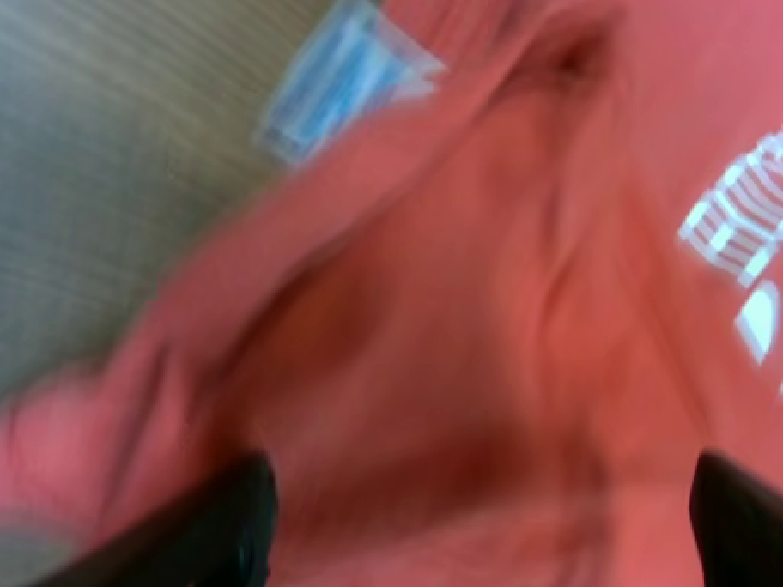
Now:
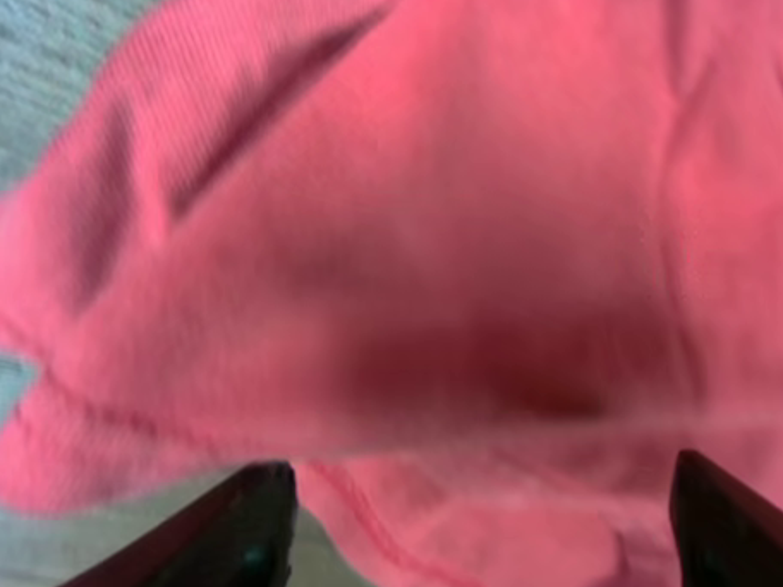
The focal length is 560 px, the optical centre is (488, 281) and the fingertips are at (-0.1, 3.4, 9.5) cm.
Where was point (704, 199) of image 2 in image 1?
[569, 345]
